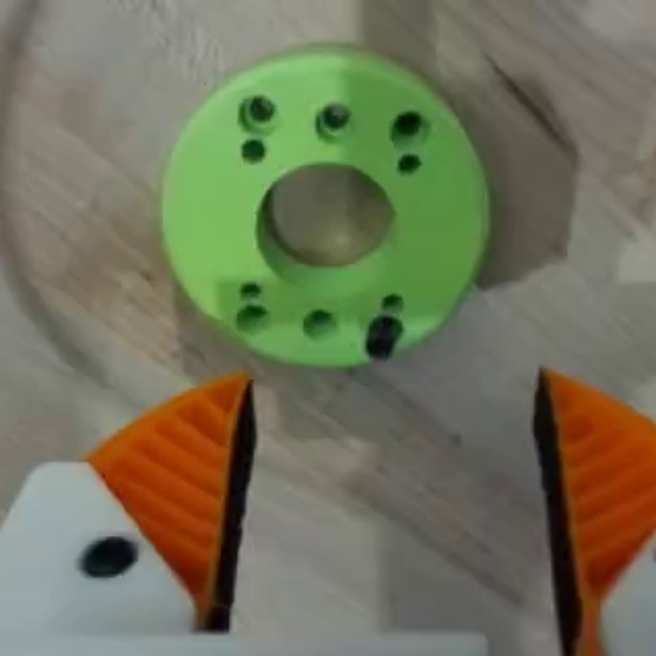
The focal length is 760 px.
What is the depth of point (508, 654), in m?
0.33
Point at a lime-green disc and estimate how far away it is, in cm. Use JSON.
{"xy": [324, 106], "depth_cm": 18.7}
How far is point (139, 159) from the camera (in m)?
0.21
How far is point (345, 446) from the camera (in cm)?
26.6
